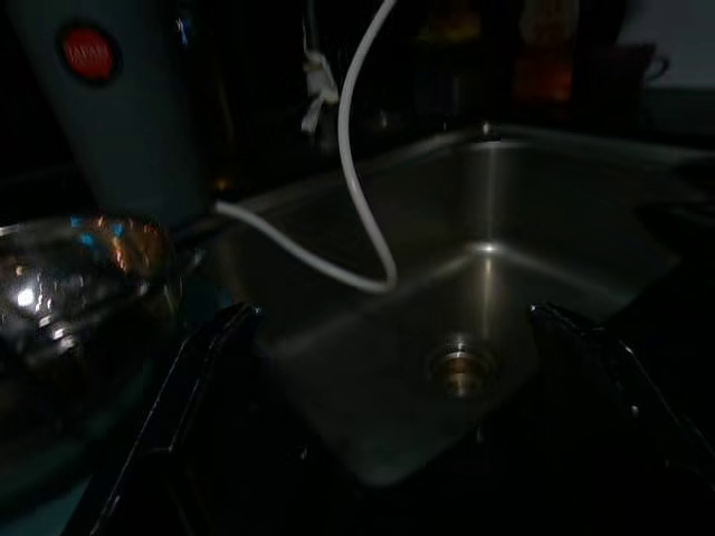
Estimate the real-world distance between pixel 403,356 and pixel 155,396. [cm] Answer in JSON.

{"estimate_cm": 54.1}

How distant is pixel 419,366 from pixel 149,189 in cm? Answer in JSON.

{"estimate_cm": 37.2}

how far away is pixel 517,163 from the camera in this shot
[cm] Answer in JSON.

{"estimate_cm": 67.3}

